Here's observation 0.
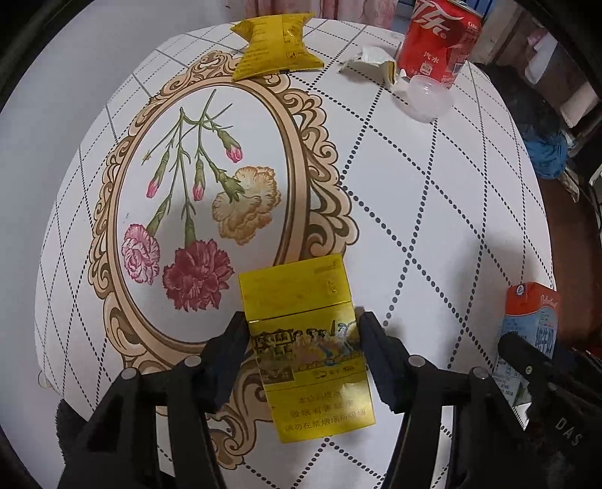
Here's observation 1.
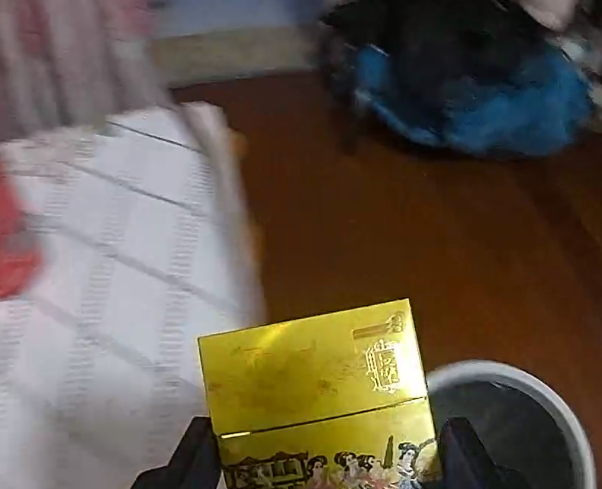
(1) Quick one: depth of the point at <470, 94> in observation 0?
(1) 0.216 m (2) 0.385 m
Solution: (1) 0.216 m
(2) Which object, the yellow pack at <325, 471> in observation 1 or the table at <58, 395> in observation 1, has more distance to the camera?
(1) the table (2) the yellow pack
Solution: (1) the table
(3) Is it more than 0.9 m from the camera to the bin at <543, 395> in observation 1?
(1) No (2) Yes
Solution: (1) No
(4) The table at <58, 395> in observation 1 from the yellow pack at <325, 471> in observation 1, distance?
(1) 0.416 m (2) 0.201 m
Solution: (2) 0.201 m
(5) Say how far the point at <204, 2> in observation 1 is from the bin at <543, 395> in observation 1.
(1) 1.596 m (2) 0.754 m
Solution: (1) 1.596 m
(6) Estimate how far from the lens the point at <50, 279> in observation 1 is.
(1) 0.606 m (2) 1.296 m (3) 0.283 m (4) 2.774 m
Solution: (3) 0.283 m
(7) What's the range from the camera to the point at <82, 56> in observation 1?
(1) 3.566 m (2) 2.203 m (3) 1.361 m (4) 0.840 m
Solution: (4) 0.840 m
